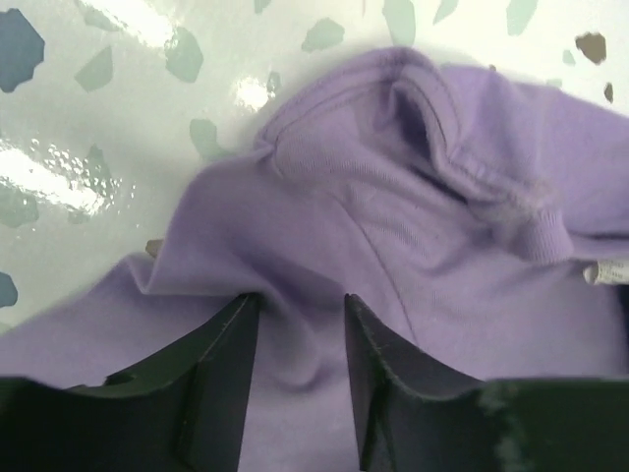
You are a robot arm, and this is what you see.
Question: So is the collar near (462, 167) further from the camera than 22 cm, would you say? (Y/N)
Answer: N

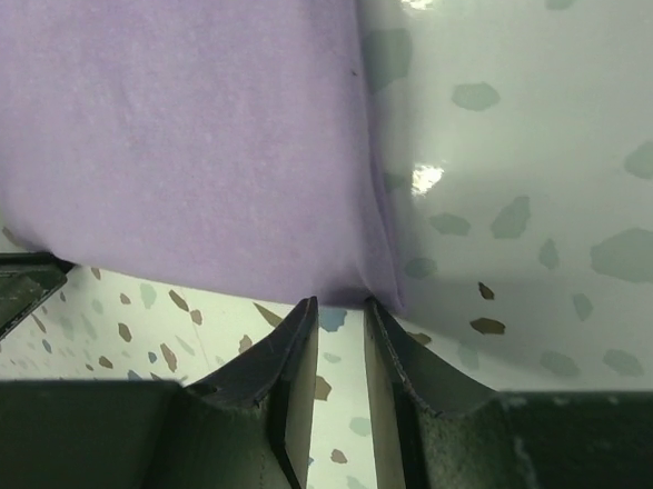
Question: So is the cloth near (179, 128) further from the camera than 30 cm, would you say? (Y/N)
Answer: N

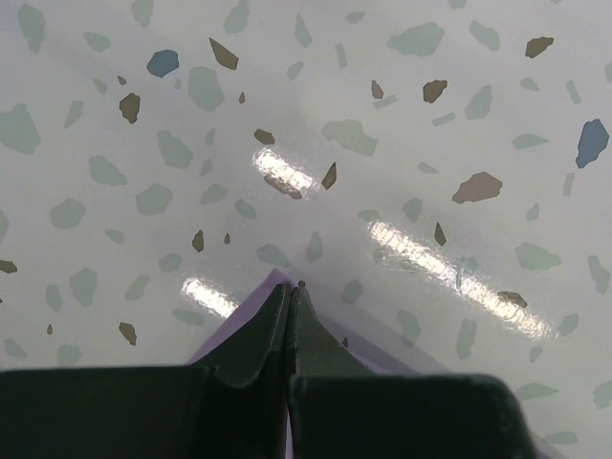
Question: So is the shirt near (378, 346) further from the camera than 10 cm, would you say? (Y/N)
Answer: Y

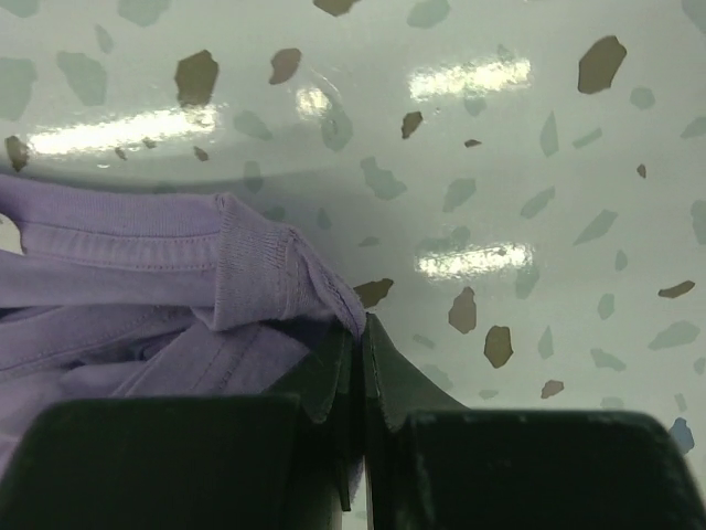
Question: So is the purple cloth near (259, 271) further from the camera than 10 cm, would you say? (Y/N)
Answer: Y

